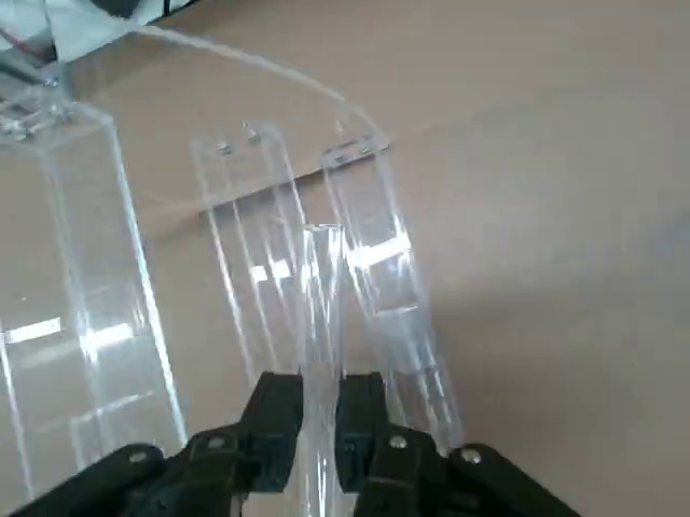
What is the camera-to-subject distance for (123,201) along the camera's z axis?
374 mm

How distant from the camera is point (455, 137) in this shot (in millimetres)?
313

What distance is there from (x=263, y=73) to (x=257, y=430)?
0.320m

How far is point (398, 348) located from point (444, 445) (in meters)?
0.078

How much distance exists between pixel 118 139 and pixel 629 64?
1.370 feet

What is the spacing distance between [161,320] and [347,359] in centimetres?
16.9

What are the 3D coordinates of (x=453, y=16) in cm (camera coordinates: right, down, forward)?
(8.0, -18.9, 31.7)

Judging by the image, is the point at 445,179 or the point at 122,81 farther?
the point at 122,81

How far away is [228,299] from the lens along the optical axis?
1.147 ft

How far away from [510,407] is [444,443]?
0.055m

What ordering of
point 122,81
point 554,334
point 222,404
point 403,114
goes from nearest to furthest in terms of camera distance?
1. point 554,334
2. point 403,114
3. point 222,404
4. point 122,81

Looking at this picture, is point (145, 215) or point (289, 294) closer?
point (289, 294)

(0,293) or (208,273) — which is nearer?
(208,273)

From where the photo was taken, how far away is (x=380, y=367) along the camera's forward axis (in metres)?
0.320

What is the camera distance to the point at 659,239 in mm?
281

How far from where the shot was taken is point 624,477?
0.918 ft

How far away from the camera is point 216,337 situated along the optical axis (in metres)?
0.351

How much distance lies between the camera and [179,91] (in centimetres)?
36.7

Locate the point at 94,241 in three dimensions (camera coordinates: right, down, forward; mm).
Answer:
(-228, -19, 372)

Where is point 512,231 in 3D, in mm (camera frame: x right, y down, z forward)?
(119, -23, 302)

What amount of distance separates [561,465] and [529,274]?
0.445 ft

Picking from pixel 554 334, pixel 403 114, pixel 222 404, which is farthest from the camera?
pixel 222 404

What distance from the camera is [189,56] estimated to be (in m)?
0.366
